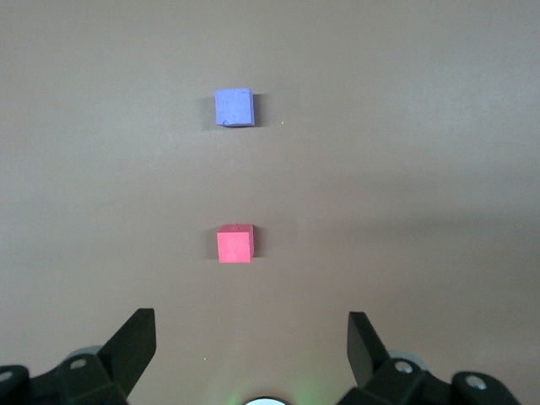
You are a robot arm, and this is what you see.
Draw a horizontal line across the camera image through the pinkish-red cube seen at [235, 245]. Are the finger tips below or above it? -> Below
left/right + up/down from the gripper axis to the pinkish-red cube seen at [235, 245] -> Left: 2.3 inches and down: 1.9 inches
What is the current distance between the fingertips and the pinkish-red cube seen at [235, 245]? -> About 17.5 inches
